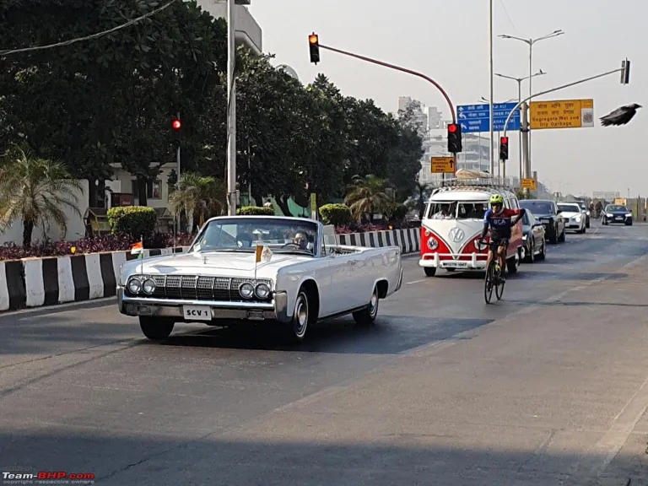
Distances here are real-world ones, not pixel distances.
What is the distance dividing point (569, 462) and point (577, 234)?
47.1 m

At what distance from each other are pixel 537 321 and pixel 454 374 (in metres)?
5.02

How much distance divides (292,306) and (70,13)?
1615cm

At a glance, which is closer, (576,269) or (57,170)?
(57,170)

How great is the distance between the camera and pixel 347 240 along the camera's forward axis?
3014 centimetres

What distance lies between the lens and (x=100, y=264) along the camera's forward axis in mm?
18266

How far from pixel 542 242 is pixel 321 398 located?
2261 cm

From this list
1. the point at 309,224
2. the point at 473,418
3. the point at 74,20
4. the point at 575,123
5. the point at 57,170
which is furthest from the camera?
the point at 575,123

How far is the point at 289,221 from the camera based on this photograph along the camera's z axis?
1295cm

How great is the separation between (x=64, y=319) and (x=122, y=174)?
126 ft

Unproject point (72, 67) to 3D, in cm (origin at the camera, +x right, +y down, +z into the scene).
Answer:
(-615, -429, 2573)

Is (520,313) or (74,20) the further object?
(74,20)

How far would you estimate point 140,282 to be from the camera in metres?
11.4

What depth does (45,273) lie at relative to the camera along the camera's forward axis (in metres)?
16.5

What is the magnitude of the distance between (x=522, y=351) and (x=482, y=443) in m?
4.81

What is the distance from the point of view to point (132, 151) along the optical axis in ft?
129

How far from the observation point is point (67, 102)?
30266mm

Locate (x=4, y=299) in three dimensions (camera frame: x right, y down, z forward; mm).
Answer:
(-4678, 834, 15391)

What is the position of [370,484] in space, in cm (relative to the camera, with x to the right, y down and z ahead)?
(27, 138, 601)

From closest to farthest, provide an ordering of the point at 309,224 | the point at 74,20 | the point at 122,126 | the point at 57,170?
the point at 309,224, the point at 57,170, the point at 74,20, the point at 122,126

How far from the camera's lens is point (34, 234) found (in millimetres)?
25109

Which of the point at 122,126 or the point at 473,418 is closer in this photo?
the point at 473,418

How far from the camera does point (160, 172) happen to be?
156 feet
